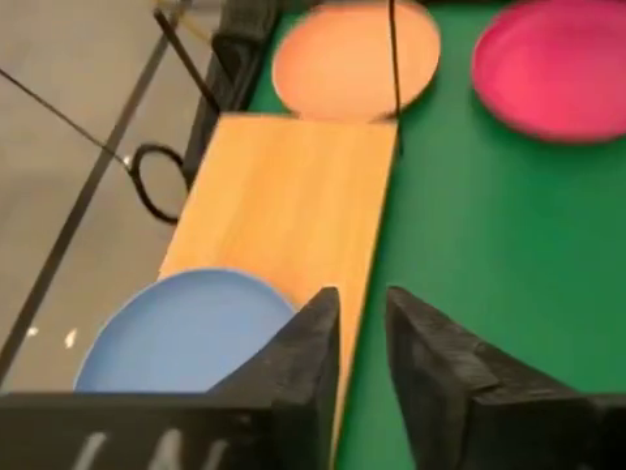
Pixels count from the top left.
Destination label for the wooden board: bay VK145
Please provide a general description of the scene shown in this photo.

The photo shows a green surface holding a light wooden board and round, plate-like items in blue, orange and pink. Two dark gripper fingers are visible at the bottom edge. A grey floor with a dark line can be seen on the left, along with dark rods and a black ring-shaped part.

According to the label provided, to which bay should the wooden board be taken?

The wooden board should be taken to bay VK145.

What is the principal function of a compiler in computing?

A compiler translates source code written in a programming language into another form, typically machine code, that a computer can execute.

Give the depth of the point @ 284,196 relative to the camera. A rough figure will do.

Roughly 39 centimeters

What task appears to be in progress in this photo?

The gripper appears to be handling or arranging plate-like items on a tabletop.

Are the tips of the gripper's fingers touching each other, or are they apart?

The tips of the gripper's fingers are apart.

From where this photo was taken, how far away is pixel 318,218? A rough figure will do.

Roughly 37 centimeters

